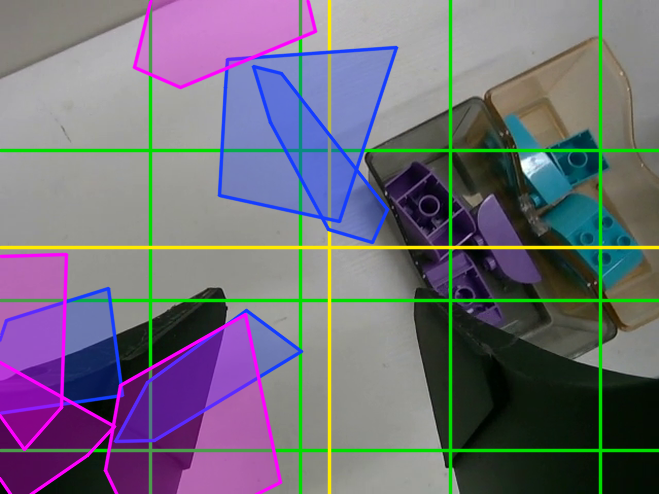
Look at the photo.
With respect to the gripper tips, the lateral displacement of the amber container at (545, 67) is 5.8 inches to the right.
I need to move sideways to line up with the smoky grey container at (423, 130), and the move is 2.4 inches to the right.
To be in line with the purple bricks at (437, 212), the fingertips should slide 2.9 inches to the right.
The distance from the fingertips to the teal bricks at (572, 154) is 9.0 inches.
